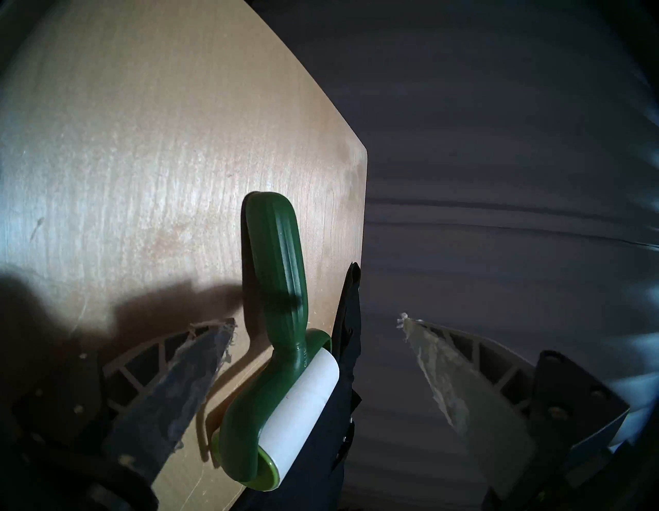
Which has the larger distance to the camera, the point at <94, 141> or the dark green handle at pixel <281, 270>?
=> The dark green handle at pixel <281, 270>
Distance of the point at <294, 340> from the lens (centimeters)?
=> About 14.3 centimeters
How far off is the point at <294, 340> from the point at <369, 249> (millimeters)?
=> About 926 millimeters
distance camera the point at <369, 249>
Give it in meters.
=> About 1.044 meters
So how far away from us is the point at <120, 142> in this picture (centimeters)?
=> About 7.3 centimeters
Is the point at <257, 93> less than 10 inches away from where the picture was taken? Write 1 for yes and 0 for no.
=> 1
